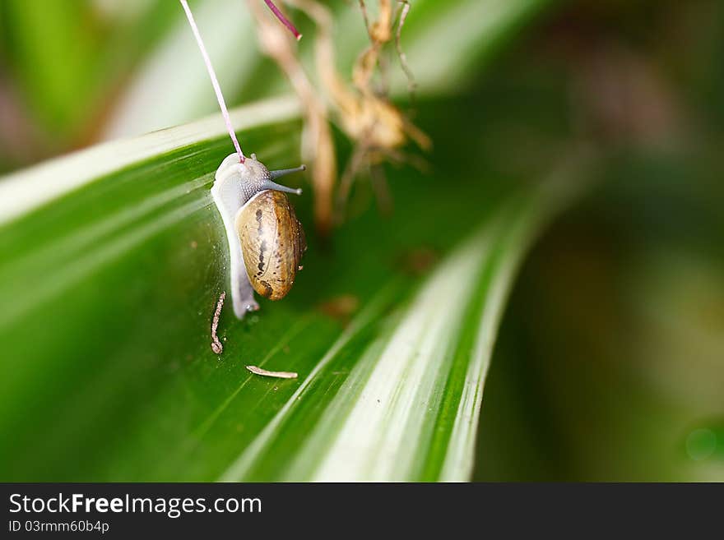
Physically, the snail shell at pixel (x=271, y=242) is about 1.1 centimetres in length.
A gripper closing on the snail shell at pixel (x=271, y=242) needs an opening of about 0.6 centimetres.
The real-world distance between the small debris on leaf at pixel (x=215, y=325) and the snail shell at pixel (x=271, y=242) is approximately 1.0 centimetres.
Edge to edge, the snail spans 0.7 centimetres.
